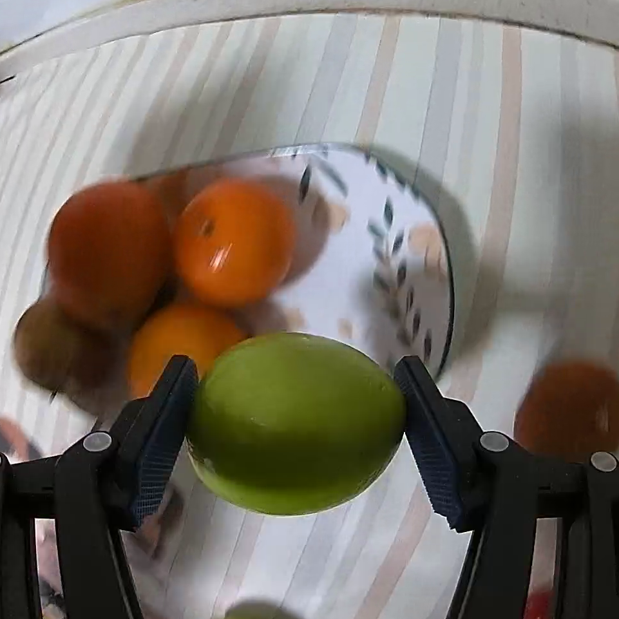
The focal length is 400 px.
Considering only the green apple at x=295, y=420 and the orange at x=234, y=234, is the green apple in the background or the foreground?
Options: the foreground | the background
the foreground
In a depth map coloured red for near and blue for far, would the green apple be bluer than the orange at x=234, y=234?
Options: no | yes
no
